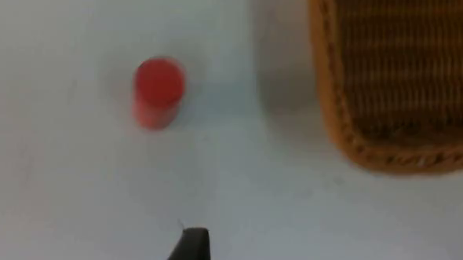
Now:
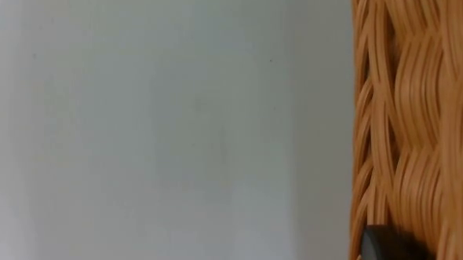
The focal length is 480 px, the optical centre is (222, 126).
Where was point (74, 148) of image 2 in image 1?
out of view
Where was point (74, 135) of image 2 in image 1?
out of view
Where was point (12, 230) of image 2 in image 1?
out of view
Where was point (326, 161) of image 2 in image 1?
out of view
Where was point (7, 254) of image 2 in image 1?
out of view
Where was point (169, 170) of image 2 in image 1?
out of view
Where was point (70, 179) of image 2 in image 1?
out of view
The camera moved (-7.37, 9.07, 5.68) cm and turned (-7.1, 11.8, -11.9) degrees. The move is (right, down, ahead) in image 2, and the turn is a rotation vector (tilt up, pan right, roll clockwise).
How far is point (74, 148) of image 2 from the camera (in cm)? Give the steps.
In image 1: out of view, so can't triangulate
Estimated depth ~ 22.9 cm
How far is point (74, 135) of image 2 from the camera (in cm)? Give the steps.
In image 1: out of view, so can't triangulate
Estimated depth ~ 23.0 cm
